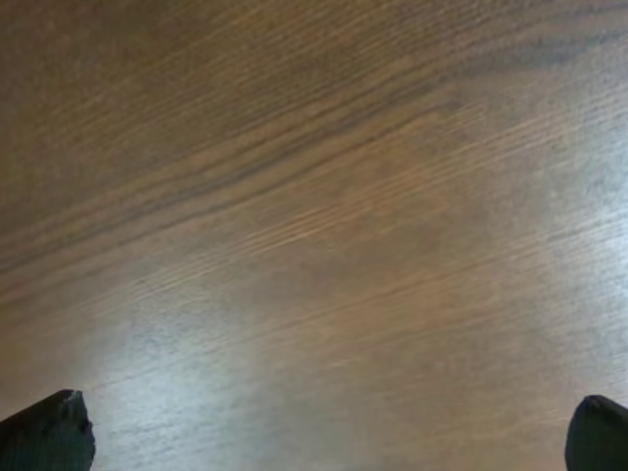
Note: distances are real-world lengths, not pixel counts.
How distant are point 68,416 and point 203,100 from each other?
161 millimetres

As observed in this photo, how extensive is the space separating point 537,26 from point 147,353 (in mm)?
254

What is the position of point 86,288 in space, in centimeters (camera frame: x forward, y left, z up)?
(28.0, 12.3, -2.9)

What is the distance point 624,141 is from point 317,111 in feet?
0.414

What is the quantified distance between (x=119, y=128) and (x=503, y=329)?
20.7 cm

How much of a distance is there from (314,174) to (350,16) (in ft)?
0.222

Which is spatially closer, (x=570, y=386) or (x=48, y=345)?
(x=570, y=386)

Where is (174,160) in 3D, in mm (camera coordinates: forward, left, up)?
(238, 64, 35)

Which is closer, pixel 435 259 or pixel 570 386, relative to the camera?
pixel 435 259

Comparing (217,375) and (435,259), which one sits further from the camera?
(217,375)

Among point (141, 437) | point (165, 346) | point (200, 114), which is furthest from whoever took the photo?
point (141, 437)

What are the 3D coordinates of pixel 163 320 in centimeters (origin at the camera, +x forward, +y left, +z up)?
(28.3, 8.2, -4.6)

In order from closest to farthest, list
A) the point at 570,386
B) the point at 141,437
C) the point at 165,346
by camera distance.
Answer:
the point at 570,386
the point at 165,346
the point at 141,437

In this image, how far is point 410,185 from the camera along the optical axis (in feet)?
0.740

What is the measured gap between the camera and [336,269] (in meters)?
0.251

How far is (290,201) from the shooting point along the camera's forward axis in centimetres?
23.8

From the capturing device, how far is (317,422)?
0.987ft

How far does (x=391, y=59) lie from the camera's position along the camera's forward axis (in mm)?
203

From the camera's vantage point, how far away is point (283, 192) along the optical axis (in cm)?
23.7

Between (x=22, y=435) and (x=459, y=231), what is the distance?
193mm

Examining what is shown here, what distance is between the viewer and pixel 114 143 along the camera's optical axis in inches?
9.40

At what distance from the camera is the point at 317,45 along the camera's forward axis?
205 mm

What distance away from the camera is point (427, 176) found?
222mm
